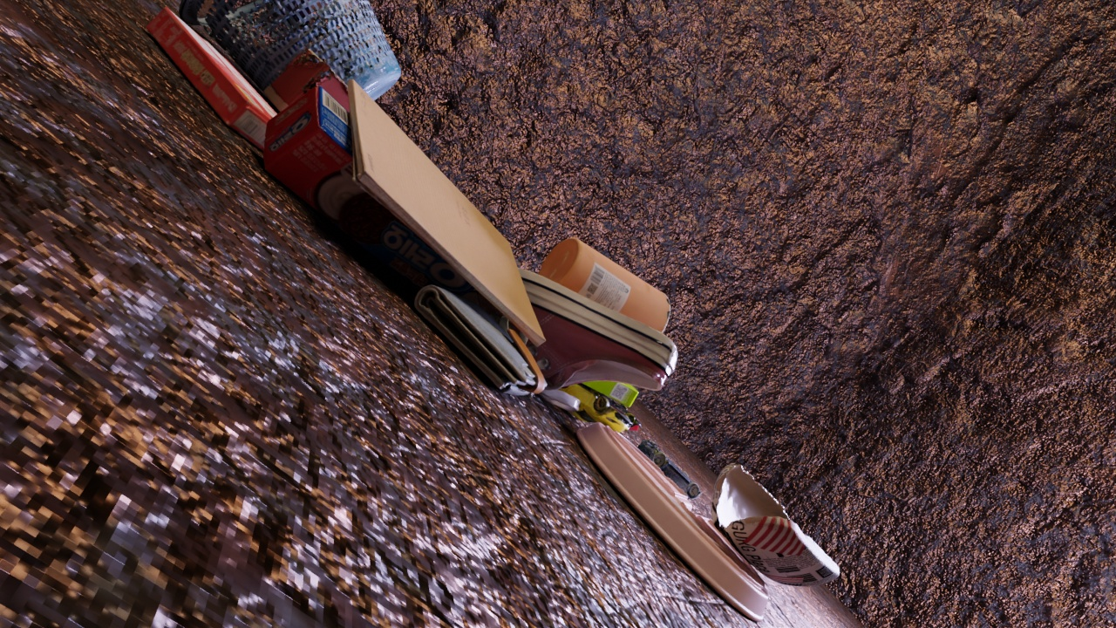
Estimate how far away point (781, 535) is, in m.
0.679
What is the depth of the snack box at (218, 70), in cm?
64.7
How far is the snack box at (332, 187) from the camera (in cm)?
63.6
